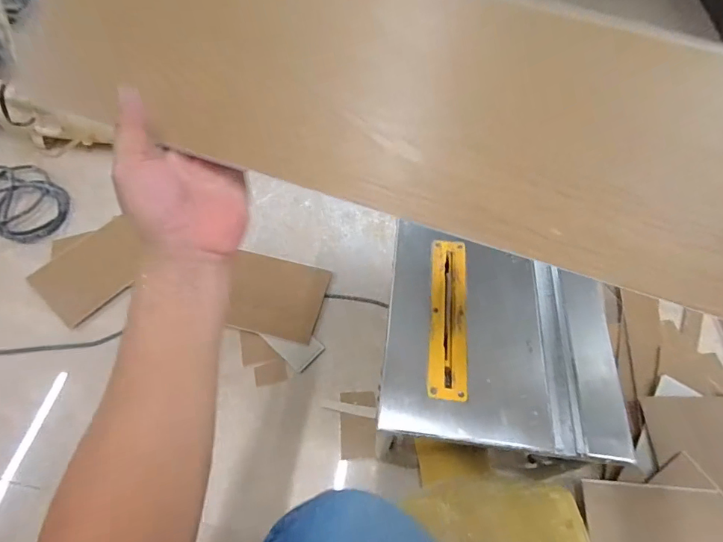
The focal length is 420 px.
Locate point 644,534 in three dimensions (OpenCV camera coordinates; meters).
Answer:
(0.440, 0.411, 0.659)

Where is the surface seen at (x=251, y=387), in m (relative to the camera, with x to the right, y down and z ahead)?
(-0.211, 0.224, 0.811)

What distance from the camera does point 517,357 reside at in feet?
1.839

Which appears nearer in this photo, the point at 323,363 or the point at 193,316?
the point at 193,316

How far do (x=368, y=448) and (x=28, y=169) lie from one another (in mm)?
1158

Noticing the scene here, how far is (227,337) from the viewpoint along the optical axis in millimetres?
838

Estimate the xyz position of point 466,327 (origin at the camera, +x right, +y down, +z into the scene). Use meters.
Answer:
(0.145, 0.078, 0.582)

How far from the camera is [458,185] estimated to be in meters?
0.754

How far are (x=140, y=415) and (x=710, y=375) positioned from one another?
1009 mm

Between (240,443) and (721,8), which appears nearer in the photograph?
(240,443)

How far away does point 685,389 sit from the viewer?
78.0 cm

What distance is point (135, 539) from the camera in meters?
0.282

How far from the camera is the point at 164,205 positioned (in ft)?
0.982

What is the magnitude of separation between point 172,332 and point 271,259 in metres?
0.630

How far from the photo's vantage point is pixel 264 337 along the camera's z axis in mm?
865

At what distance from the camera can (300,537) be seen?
0.967ft

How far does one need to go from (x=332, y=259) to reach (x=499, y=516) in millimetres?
645

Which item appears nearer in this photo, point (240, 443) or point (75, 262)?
point (240, 443)

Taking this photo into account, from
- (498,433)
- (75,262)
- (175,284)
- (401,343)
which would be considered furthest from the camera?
(75,262)

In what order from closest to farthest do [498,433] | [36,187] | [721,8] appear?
[498,433]
[36,187]
[721,8]

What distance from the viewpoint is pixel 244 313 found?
0.870 metres

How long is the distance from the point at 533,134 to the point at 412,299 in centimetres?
31.0

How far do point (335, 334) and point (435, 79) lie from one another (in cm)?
52.6
